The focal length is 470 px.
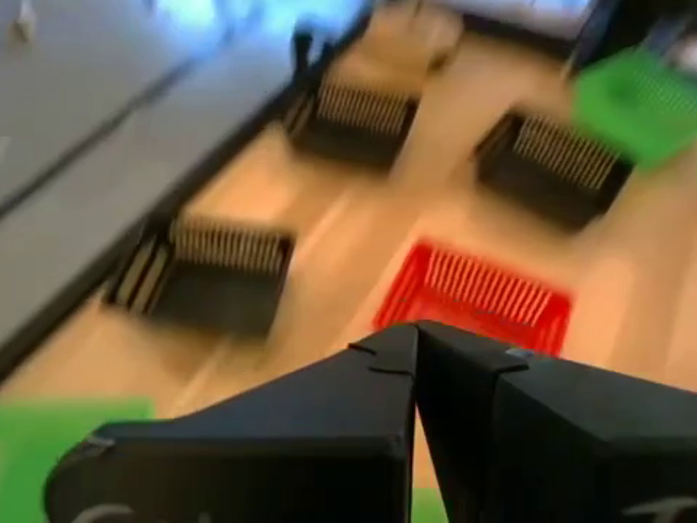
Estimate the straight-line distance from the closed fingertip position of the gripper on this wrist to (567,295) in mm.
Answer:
344

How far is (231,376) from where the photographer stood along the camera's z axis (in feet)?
1.42

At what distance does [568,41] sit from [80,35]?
7.983 feet

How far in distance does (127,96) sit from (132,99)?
1.47 inches

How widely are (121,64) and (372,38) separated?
1.93m

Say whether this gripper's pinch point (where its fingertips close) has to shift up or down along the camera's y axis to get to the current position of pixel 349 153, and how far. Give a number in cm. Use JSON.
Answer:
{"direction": "up", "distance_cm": 14.7}

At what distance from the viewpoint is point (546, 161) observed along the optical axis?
21.03 inches

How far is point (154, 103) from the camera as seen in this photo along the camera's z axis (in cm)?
201.7

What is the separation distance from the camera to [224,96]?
2.04m

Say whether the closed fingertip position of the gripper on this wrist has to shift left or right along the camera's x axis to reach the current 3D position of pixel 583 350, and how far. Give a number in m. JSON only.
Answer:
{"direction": "right", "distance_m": 0.209}

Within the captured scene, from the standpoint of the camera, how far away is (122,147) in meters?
1.86

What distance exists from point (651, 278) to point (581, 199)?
0.359 ft

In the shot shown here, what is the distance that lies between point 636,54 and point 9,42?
269.6 centimetres

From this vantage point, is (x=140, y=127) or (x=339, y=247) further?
(x=140, y=127)

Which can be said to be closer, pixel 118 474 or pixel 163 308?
pixel 118 474

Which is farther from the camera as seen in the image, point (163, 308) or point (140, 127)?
point (140, 127)

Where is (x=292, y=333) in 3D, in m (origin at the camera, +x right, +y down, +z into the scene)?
(-0.054, 0.070, 0.457)

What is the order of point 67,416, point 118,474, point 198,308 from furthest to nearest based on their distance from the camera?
point 198,308 > point 67,416 > point 118,474

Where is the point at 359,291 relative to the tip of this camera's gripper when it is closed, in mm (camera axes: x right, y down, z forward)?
(-2, 10, 373)

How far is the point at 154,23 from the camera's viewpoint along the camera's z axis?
7.808 feet

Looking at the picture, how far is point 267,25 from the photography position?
7.790ft

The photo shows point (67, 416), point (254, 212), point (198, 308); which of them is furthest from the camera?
point (254, 212)

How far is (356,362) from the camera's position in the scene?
74 millimetres

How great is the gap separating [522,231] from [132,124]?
185.7cm

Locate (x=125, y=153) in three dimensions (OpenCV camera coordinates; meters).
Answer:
(-0.862, -0.418, 1.847)

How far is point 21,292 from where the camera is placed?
1500 millimetres

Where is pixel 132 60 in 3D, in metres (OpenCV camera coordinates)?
(-0.992, -0.926, 2.196)
